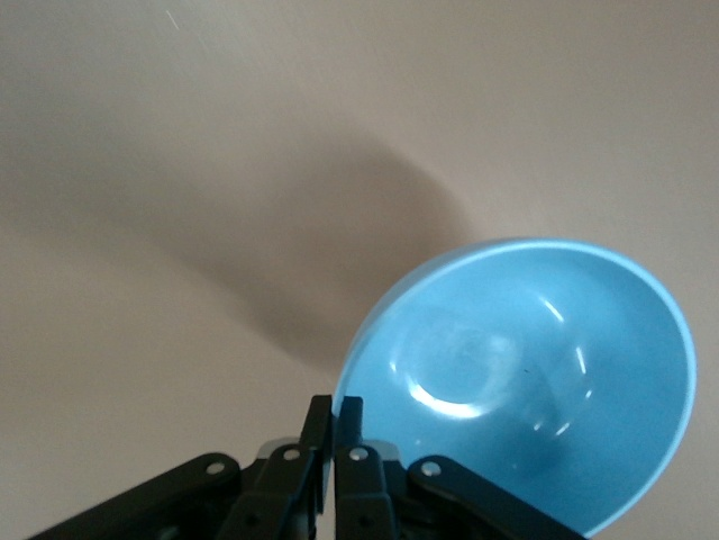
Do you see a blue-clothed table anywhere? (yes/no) No.
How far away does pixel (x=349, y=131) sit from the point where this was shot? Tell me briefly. Depth: 23.2 cm.
